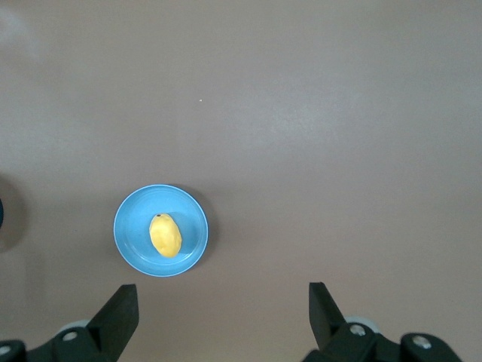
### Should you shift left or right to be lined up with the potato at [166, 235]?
Left, that's it.

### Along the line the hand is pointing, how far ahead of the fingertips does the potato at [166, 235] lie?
39.9 centimeters from the fingertips.

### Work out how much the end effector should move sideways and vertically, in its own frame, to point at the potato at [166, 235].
Go 13.4 centimeters to the left and 9.1 centimeters down.

